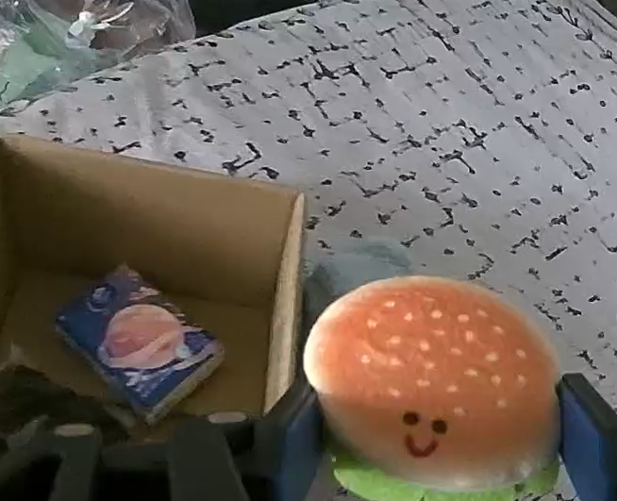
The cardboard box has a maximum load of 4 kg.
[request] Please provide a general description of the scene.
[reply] A gripper is positioned around a toy hamburger with a smiling face, above a light surface with a dark, broken-line pattern. To the left is an open cardboard box with a blue packet inside it. Some clear plastic material is visible in the upper left corner.
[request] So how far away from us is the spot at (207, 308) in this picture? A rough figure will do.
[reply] about 36 centimeters
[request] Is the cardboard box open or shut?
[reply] The cardboard box is open.
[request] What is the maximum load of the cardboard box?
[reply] The maximum load of the cardboard box is 4 kg.
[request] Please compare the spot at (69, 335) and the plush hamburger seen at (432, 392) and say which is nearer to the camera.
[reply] the plush hamburger seen at (432, 392)
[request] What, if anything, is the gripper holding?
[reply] The gripper is holding a toy hamburger with a smiling face.
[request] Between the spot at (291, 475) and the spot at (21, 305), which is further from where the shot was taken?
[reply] the spot at (21, 305)
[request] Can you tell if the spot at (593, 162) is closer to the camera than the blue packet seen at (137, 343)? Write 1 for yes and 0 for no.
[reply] 0
